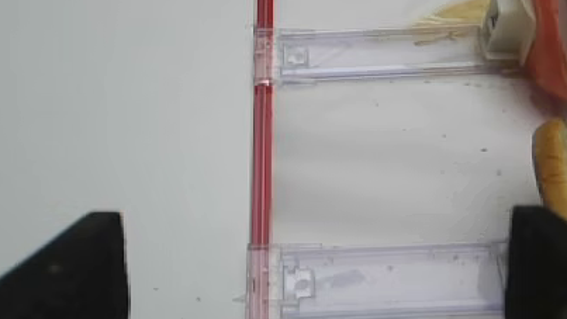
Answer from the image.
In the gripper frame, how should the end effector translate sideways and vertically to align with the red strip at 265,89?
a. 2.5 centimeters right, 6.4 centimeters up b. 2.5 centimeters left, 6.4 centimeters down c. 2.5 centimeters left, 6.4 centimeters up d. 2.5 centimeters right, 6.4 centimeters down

b

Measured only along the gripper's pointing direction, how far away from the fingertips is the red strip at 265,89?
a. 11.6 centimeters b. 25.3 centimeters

b

